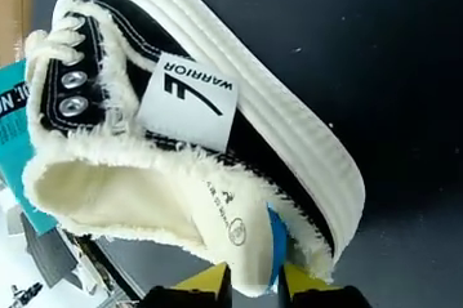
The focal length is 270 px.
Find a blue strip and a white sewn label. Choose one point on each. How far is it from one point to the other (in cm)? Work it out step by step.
Blue strip: at (279, 230), depth ≈ 10.1 cm
White sewn label: at (190, 101), depth ≈ 9.8 cm
Offset across the image ≈ 5.9 cm
Depth offset = 10.1 − 9.8 = 0.3 cm
Straight-line distance = √(offset across the image² + depth offset²) = √(5.9² + 0.3²) = 5.9 cm
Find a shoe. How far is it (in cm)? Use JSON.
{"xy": [127, 10], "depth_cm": 11.3}
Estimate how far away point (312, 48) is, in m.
0.112
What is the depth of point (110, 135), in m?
0.075
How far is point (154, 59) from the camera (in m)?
0.106
